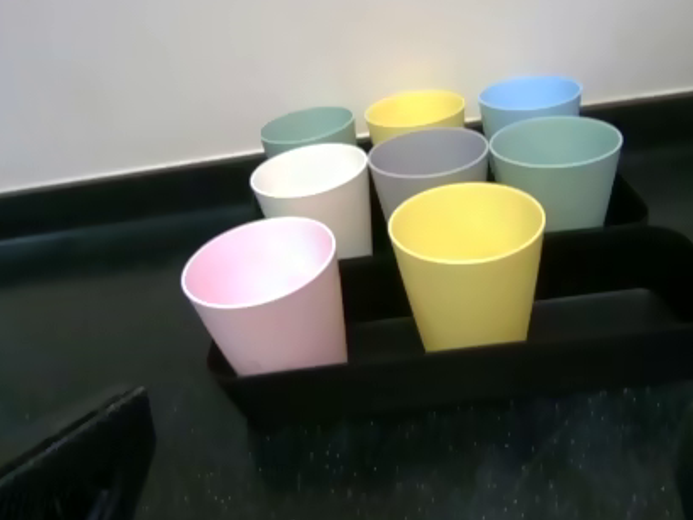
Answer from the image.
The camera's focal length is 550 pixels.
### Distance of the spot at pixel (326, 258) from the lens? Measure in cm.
About 29.8 centimetres.

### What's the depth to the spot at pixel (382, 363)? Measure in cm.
About 27.6 centimetres from the camera.

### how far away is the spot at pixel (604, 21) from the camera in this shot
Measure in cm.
Looks like 48.3 centimetres.

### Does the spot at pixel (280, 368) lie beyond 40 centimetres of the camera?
No.

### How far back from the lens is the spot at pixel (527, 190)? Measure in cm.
That's 33.5 centimetres.

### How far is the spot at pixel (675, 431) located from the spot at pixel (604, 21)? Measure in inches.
Around 15.2 inches.

